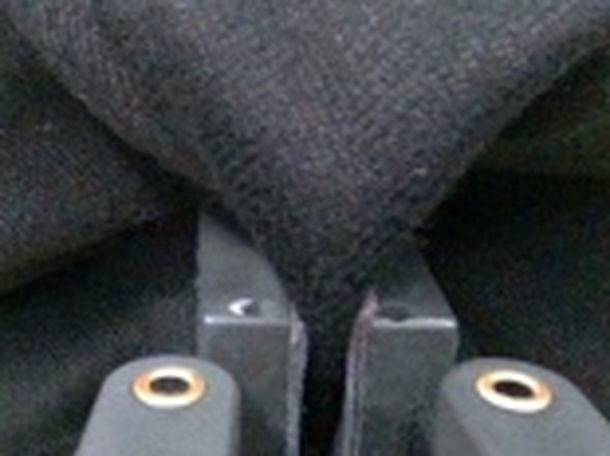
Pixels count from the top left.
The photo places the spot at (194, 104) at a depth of 7.8 cm.
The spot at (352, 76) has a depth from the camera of 7.8 cm.
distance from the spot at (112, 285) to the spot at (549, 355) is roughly 6.0 cm
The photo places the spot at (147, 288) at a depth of 11.0 cm.
